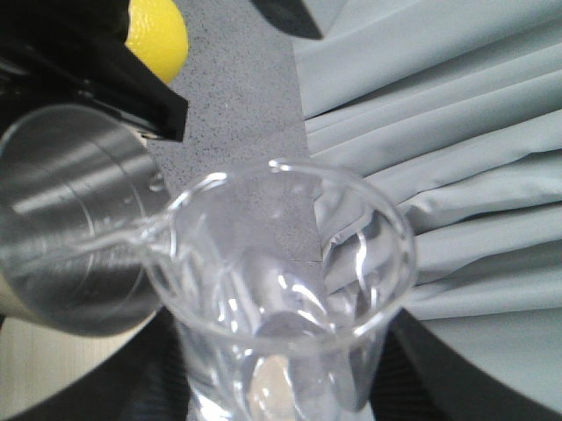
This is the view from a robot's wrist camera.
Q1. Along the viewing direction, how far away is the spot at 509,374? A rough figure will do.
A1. ~47 centimetres

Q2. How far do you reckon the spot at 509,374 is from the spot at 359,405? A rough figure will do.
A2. ~47 centimetres

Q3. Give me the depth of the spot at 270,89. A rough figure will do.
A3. ~53 centimetres

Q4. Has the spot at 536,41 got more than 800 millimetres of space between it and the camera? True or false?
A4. False

